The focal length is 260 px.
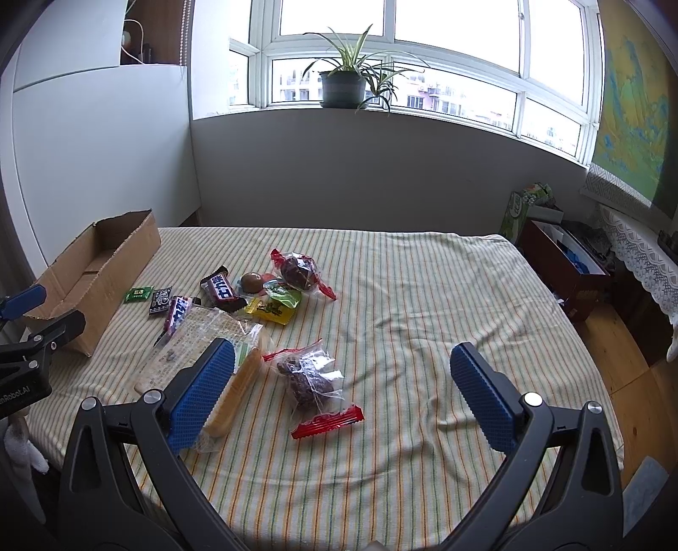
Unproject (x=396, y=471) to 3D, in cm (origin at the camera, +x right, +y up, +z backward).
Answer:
(3.9, -14.2, -13.6)

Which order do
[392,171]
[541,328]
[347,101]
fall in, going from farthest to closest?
[392,171]
[347,101]
[541,328]

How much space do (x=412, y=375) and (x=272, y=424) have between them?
12.2cm

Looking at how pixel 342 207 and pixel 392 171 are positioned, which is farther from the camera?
pixel 342 207

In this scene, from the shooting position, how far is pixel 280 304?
0.271 meters

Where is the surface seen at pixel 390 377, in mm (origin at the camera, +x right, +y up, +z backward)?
(43, -94, -206)

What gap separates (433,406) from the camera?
178 millimetres

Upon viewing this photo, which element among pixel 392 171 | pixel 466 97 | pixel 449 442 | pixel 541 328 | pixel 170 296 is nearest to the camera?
pixel 449 442

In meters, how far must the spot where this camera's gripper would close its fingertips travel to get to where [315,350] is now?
0.082

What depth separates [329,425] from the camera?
160mm

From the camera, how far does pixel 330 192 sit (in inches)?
31.15

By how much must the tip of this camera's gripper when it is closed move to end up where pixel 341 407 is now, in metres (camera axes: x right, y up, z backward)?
(0.000, -0.072, -0.052)

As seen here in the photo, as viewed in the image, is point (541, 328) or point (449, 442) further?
point (541, 328)

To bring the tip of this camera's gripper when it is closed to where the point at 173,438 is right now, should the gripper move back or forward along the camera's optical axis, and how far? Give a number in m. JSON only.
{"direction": "back", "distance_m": 0.077}

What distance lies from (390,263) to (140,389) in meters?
0.317

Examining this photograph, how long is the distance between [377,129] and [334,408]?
28.33 inches

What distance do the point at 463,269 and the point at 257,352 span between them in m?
0.287

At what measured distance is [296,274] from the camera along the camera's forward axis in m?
0.274

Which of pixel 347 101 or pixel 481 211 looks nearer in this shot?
pixel 347 101

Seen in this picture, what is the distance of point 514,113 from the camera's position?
117.2 centimetres

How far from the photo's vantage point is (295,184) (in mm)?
776

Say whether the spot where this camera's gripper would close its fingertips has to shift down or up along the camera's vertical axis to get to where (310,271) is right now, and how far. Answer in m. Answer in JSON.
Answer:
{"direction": "up", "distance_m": 0.032}

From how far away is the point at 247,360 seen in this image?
180mm

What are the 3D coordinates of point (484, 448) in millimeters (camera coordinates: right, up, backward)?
(113, -141, -143)

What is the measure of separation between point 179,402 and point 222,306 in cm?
19.8

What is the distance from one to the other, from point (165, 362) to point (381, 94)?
24.33 inches

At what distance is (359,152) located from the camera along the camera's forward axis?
716 millimetres
